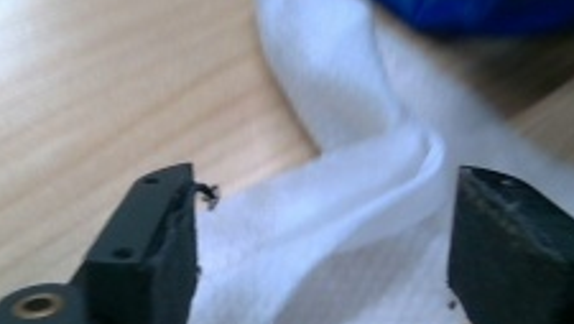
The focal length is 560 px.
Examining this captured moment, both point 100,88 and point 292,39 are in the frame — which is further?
point 292,39

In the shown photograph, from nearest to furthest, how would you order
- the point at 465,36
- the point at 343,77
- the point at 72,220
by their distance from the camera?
the point at 72,220 < the point at 343,77 < the point at 465,36

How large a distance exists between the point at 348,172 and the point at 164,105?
0.201 ft

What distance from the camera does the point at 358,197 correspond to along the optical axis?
166 millimetres

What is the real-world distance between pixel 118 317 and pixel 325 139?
114 mm

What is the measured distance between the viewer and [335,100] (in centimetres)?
18.7

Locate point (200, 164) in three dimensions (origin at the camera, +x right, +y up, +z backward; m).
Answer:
(-0.026, -0.001, -0.164)

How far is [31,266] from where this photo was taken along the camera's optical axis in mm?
136

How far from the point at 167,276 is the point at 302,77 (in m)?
0.121

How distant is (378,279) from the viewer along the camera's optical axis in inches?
5.92

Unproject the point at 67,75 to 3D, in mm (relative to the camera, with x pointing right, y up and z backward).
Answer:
(-70, 28, -177)

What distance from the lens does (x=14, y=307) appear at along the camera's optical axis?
0.068 metres

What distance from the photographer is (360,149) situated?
177mm

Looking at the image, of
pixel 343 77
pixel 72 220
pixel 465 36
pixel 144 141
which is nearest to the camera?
pixel 72 220

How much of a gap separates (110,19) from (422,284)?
137mm

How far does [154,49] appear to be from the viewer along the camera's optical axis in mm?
190

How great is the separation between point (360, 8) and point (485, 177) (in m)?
0.125

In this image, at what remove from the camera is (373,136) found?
0.180 metres

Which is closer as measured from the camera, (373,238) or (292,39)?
(373,238)

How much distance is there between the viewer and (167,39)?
0.195 meters

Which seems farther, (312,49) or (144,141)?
(312,49)

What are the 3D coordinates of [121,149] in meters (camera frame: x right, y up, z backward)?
(-0.049, 0.004, -0.162)

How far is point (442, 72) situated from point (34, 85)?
14.1 centimetres
